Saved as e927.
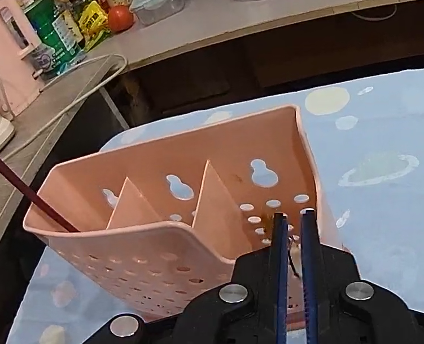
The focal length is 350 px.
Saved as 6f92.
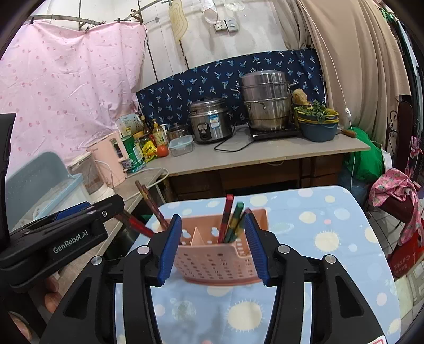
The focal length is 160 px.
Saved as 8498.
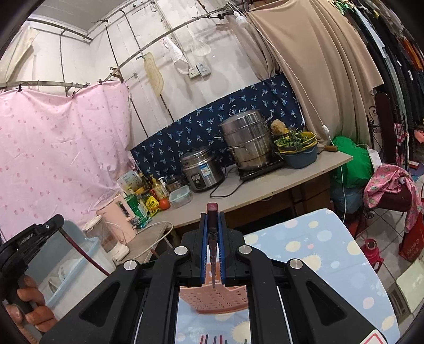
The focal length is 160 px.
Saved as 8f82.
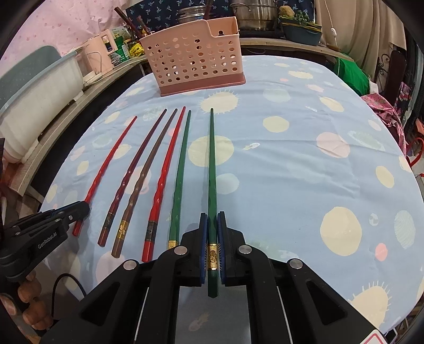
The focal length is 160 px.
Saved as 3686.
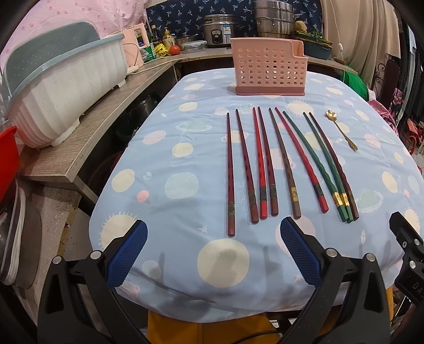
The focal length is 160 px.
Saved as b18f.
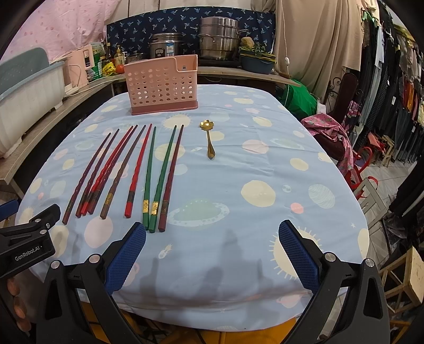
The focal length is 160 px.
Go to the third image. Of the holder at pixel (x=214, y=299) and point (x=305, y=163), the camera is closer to the holder at pixel (x=214, y=299).
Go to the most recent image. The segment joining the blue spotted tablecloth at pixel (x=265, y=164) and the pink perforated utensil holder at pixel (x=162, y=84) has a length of 30.4 cm.
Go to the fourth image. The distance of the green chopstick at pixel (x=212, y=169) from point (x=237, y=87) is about 19.1 cm.
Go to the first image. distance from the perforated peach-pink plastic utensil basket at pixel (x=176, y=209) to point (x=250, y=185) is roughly 6.1 cm
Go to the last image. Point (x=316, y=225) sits 17.7 cm from the camera.
